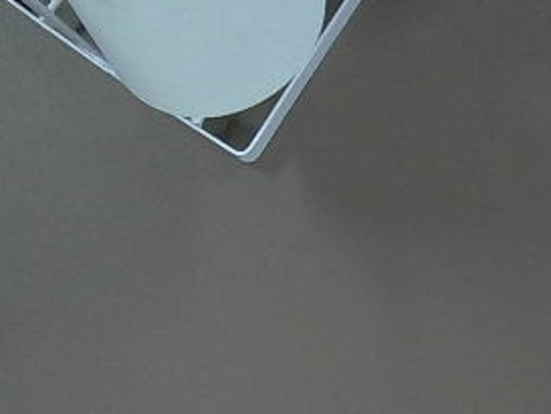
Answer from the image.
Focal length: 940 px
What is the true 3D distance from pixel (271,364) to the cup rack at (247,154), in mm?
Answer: 88
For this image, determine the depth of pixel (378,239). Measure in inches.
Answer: 15.4
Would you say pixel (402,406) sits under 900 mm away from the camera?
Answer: Yep
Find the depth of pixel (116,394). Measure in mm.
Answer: 403
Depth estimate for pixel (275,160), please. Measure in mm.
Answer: 405
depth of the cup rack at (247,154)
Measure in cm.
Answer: 40.2
